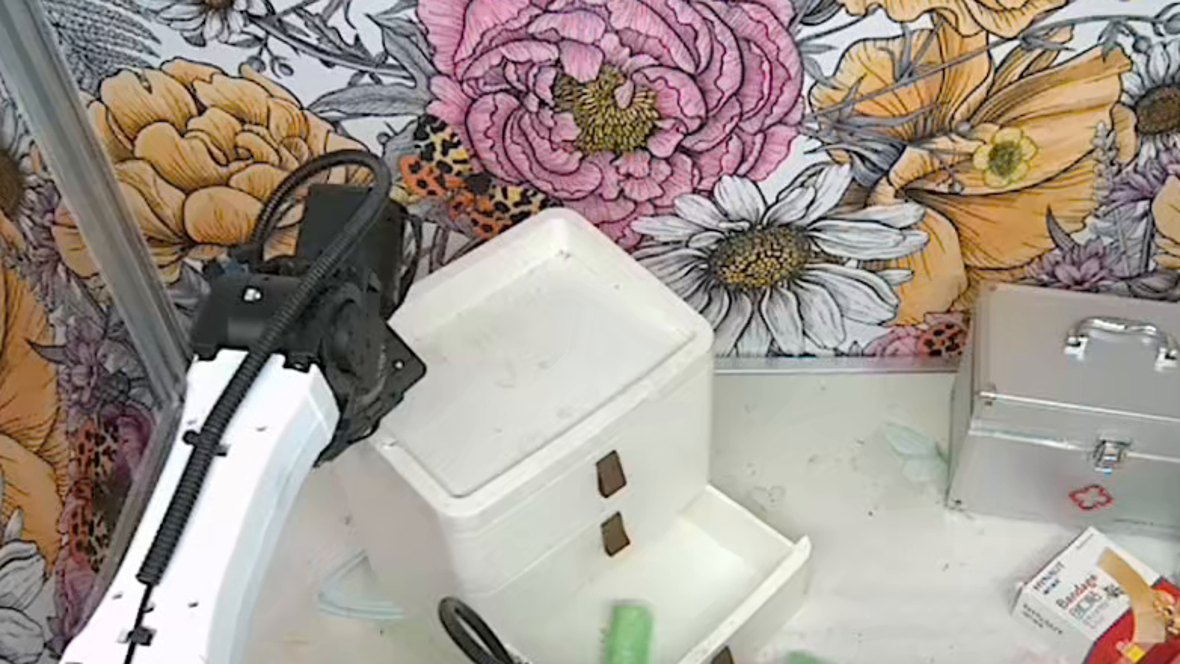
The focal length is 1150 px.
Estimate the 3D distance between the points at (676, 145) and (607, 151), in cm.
6.5
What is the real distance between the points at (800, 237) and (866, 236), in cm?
6.9
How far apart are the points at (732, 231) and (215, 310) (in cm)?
65.9
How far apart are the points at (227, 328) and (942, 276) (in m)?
0.795
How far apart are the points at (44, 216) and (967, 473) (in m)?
0.873
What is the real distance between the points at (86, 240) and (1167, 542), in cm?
107.7
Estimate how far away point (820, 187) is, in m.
1.107
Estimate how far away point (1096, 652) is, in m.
0.974
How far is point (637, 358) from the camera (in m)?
0.913
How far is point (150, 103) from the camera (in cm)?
103.9
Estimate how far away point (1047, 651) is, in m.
1.011
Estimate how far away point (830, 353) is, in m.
1.287
